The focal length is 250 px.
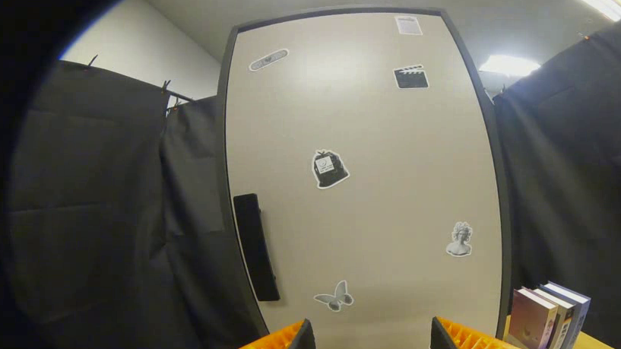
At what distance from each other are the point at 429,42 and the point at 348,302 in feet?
1.403

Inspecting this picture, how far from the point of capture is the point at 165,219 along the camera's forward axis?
1092mm

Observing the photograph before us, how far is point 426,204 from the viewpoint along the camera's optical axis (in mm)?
261

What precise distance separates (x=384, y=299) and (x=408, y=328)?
0.210 feet

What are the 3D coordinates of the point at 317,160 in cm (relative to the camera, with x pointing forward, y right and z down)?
(29.0, 0.7, -1.9)

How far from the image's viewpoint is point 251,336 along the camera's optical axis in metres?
0.902

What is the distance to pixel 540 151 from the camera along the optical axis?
0.667m

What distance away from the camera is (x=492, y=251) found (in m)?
0.236

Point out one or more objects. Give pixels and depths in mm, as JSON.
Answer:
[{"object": "closed cabinet door", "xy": [368, 200], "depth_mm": 273}, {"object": "butterfly", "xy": [335, 296], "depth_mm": 262}, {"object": "dark vertical handle", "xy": [256, 247], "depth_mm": 267}]

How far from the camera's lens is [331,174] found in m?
0.284

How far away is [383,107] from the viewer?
28.7 centimetres

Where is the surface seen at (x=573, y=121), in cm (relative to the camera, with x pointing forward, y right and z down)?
(47.0, 84.0, -28.3)

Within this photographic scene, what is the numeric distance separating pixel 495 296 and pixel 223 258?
3.365ft

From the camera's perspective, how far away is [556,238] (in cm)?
54.8

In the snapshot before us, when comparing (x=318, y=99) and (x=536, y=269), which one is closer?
(x=318, y=99)

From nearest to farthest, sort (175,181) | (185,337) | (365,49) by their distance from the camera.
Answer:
(365,49), (185,337), (175,181)

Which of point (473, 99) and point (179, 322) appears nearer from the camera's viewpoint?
point (473, 99)

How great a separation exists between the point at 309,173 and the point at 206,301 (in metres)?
1.062
